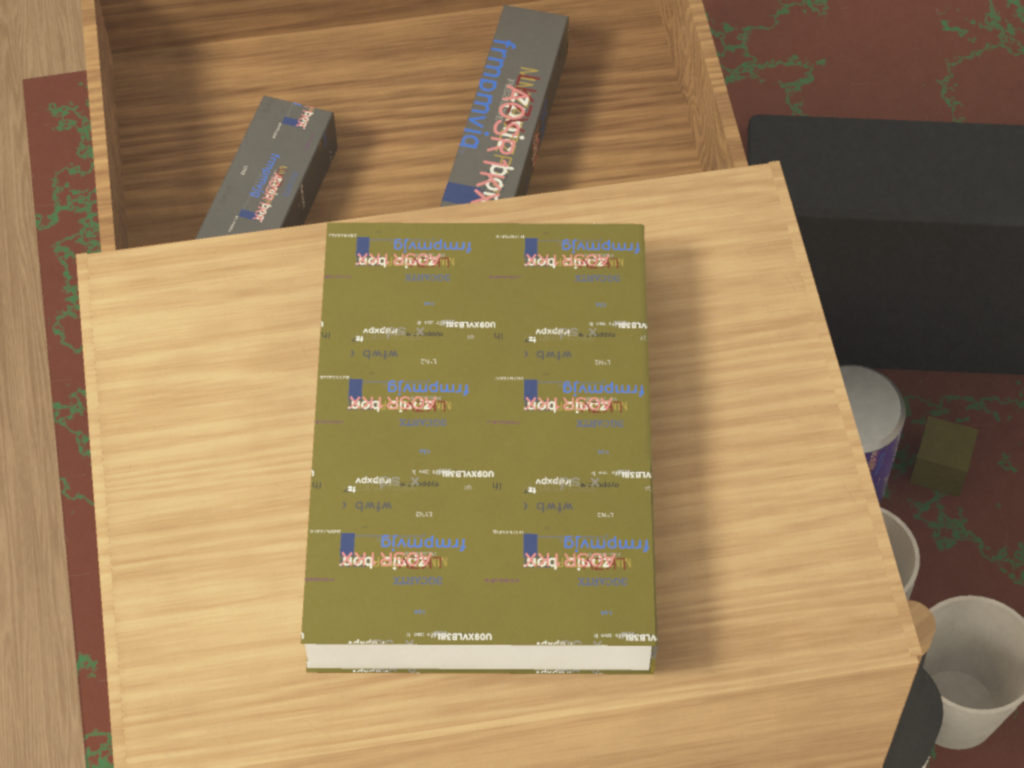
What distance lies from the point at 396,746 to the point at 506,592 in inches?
3.57

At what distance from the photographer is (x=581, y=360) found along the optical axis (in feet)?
3.735

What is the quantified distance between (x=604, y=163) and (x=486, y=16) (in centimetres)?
14.3

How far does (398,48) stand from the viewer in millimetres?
1439

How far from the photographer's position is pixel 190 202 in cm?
137.2

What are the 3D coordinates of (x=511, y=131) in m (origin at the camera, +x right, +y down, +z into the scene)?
(0.000, -0.154, 1.356)

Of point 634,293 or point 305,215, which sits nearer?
point 634,293

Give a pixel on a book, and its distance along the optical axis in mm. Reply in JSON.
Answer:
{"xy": [482, 452], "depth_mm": 1109}

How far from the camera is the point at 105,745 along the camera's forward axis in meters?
1.556

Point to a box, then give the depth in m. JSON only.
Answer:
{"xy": [510, 108], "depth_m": 1.366}

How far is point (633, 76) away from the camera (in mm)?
1426

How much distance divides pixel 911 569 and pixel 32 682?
130.8 cm

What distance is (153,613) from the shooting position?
1.098 m

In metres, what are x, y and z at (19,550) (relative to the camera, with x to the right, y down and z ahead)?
(-0.585, 0.198, 2.638)

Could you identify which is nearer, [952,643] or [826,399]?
[826,399]

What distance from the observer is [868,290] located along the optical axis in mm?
1609

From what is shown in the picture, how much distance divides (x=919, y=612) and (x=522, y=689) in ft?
1.000

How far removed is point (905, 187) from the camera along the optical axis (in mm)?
1802
